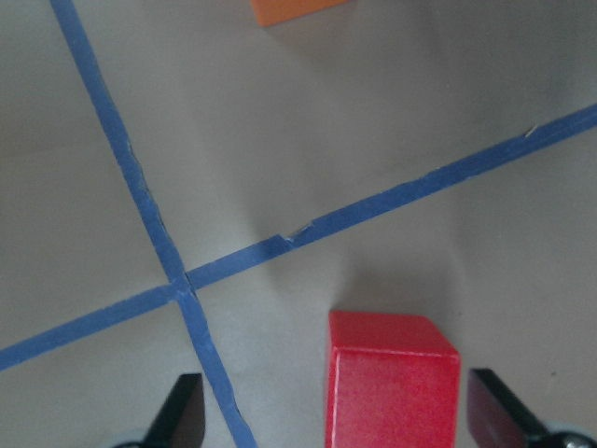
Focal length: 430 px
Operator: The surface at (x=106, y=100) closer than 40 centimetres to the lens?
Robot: yes
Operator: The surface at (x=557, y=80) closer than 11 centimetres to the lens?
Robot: no
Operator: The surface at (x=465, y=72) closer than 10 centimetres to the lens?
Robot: no
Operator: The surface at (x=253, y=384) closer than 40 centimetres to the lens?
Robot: yes
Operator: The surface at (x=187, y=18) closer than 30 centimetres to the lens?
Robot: yes
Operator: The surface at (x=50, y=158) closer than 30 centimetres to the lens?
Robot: yes
